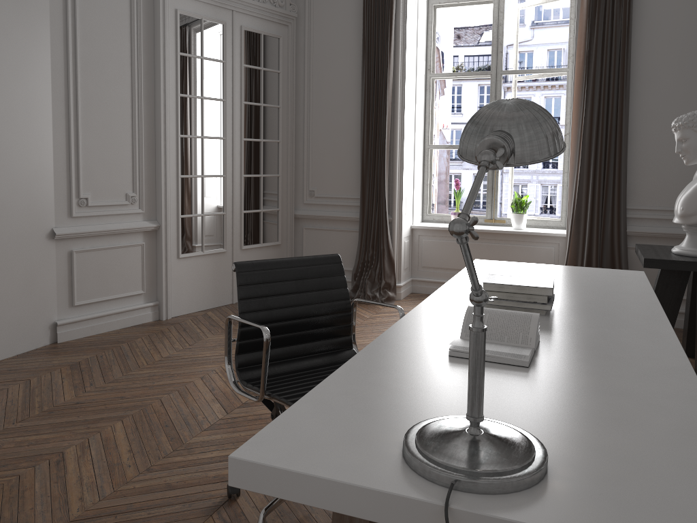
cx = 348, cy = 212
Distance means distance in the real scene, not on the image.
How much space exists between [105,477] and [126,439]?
0.34 metres

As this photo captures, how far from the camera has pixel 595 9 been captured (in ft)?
16.1

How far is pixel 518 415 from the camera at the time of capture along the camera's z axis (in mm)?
1335

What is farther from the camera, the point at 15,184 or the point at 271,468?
the point at 15,184

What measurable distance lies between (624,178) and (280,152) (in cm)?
310

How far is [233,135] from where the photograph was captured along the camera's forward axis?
5401 millimetres

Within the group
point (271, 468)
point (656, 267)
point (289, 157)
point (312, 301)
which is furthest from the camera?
point (289, 157)

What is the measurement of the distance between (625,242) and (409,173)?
203cm

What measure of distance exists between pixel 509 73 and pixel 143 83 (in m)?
3.43

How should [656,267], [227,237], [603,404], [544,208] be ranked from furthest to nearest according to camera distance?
[544,208] > [227,237] > [656,267] > [603,404]

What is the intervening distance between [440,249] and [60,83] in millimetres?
3663

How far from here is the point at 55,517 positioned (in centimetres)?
219

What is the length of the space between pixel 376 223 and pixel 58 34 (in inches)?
121

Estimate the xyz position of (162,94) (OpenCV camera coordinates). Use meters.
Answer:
(-1.48, -0.94, 4.77)

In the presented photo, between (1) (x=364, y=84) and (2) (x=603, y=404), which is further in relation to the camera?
(1) (x=364, y=84)

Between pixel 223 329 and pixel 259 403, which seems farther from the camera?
pixel 223 329

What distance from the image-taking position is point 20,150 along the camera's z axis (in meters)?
3.95

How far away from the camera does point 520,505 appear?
98 centimetres

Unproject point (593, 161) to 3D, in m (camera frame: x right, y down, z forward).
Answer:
(2.03, -0.43, 5.00)

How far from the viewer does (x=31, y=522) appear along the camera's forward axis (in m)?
2.16

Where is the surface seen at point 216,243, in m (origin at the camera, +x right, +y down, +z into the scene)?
(-1.17, 0.27, 5.34)

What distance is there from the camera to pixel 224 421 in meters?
3.02

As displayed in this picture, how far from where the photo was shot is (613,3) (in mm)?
4877
